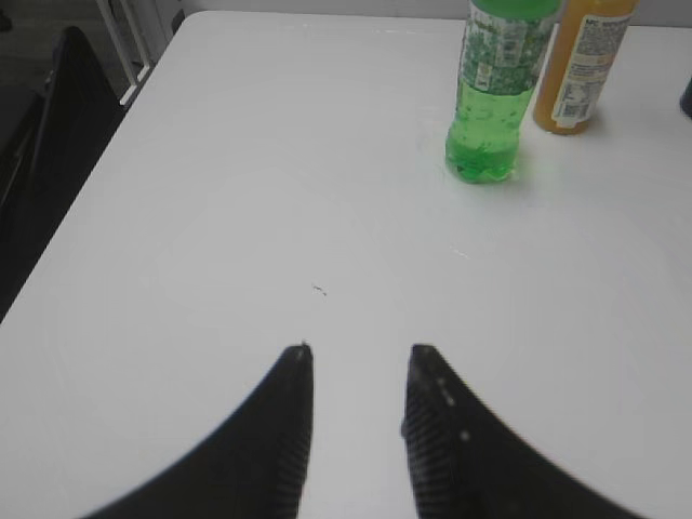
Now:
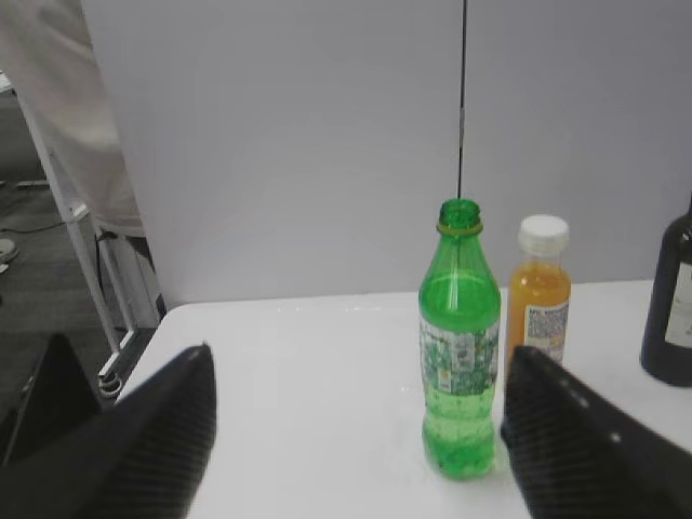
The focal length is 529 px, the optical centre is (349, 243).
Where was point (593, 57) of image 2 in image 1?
out of view
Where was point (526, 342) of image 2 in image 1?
[571, 58]
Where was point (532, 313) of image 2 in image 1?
[588, 23]
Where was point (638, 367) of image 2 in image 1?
[677, 108]
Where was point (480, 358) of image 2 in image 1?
[527, 53]
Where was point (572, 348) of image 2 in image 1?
[615, 82]
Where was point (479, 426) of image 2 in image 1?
[507, 132]
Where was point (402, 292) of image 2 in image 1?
[439, 19]
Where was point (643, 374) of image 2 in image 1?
[681, 116]
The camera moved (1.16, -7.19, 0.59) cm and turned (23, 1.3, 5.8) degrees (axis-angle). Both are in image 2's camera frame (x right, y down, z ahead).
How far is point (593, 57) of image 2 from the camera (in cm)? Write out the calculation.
In image 1: out of view, so can't triangulate
Depth by eye ≈ 55.8 cm
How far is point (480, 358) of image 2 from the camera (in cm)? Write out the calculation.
In image 1: (527, 53)
Lens distortion: small
Corrected for the turn = (527, 53) rotated by (-23, -1.3, -5.8) degrees = (495, 258)
Shift in y = 258 - 358 = -100 px
Pixels from centre = 258 - 243 = 15 px
Depth = (focal length * move down - pixels from centre * move ahead) / shift = (529 * (-7.19) - 15 * 0.59) / (-100) = (-3803.51 - 8.85) / (-100) = -3812.36 / (-100) = 38.1 cm
